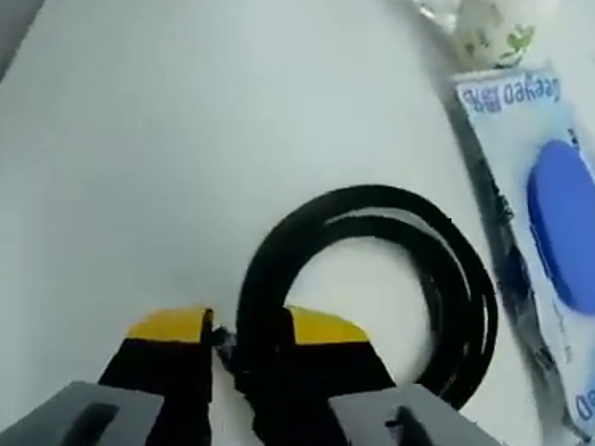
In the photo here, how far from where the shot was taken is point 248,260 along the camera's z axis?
5.51 inches

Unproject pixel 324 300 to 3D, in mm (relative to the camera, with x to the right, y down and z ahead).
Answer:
(12, 32, 136)

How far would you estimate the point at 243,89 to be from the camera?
176mm

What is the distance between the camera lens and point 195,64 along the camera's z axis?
0.18 meters

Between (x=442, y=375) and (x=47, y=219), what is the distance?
0.646 ft

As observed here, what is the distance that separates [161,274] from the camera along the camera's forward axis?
135 millimetres

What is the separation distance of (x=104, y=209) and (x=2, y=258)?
0.226 ft

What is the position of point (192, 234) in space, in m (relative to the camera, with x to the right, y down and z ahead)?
(-0.045, 0.006, 0.142)

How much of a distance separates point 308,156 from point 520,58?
0.525ft

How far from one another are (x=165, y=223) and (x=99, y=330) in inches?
2.28

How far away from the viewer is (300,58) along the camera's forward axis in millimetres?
188

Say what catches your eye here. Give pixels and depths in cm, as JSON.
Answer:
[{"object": "white tabletop", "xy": [190, 72], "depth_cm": 17.9}]

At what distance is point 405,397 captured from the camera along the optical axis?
0.07 metres

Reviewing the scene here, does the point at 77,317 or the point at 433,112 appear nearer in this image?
the point at 77,317

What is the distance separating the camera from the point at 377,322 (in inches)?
5.24

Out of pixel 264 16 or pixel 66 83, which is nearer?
pixel 66 83

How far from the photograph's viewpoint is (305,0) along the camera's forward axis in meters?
0.21

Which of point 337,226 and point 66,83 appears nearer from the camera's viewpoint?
point 337,226
